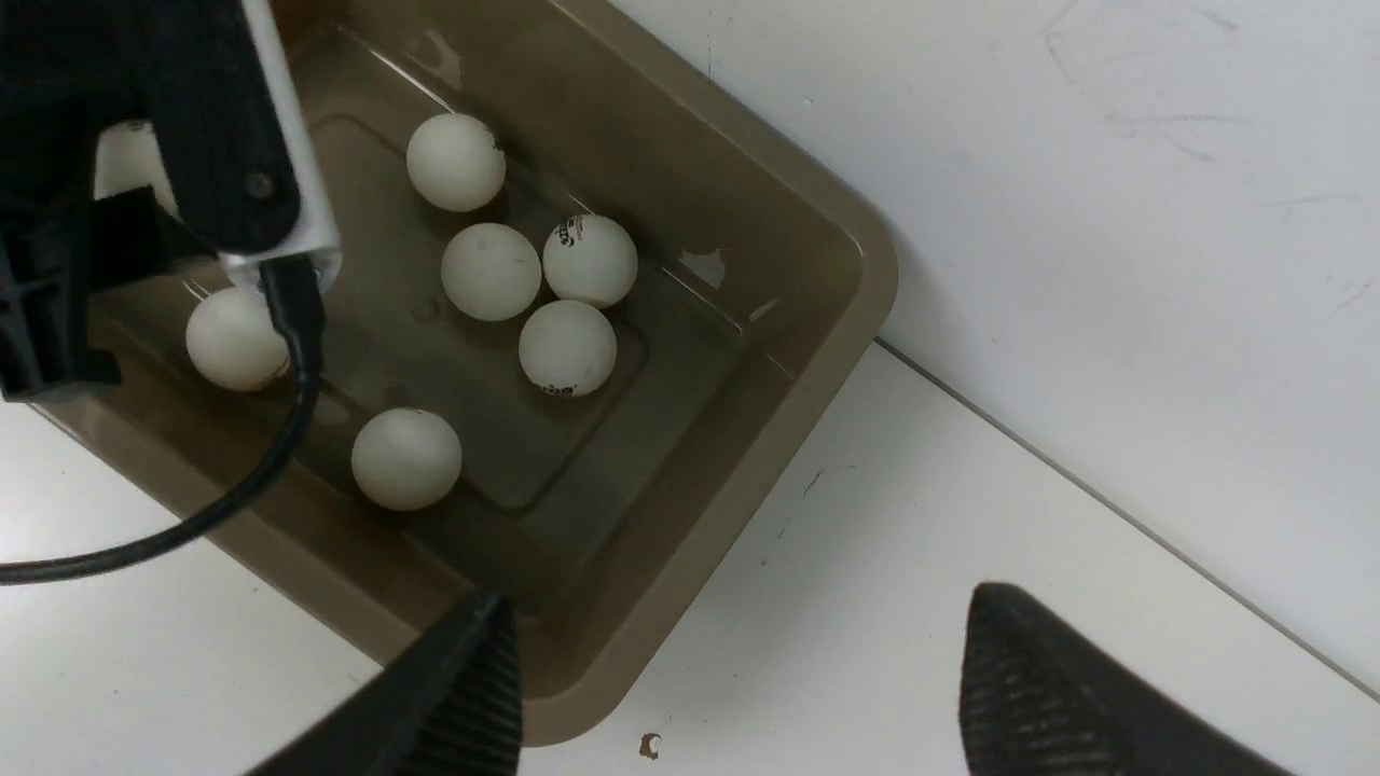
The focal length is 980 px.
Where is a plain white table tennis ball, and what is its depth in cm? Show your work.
Position in the image: (404, 456)
Edges: (352, 460), (461, 460)
Size in the image = 461 - 352 = 109 px
Actual size ≈ 4.1 cm
Depth = focal length · actual size / size in the image = 980 · 4.1 / 109 = 36.9 cm
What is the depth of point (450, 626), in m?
0.103
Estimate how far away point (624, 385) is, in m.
0.433
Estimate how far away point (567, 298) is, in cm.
41.4
